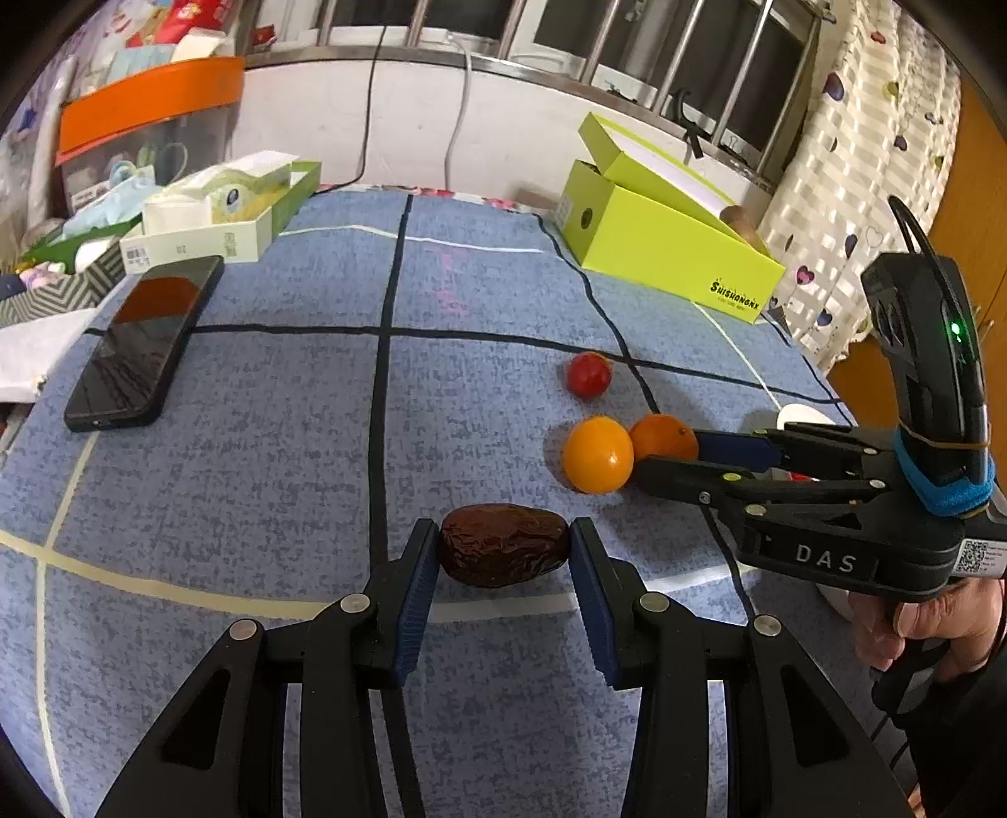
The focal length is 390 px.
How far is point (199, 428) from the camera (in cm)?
13.8
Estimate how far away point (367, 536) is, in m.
0.132
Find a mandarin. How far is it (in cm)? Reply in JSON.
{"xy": [661, 437], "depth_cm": 17.0}
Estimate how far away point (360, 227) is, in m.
0.307
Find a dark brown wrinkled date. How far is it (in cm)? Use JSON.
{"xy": [503, 554], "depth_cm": 10.5}
